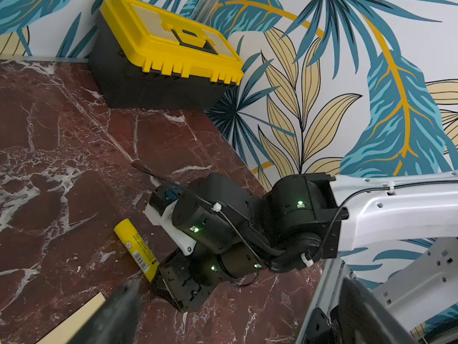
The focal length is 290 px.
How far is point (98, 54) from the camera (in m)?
0.629
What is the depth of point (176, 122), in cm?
74.6
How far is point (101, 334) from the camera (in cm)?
7.1
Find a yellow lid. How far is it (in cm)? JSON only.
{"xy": [167, 43], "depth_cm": 58.3}
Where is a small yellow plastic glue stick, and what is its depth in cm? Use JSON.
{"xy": [144, 257], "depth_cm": 43.5}
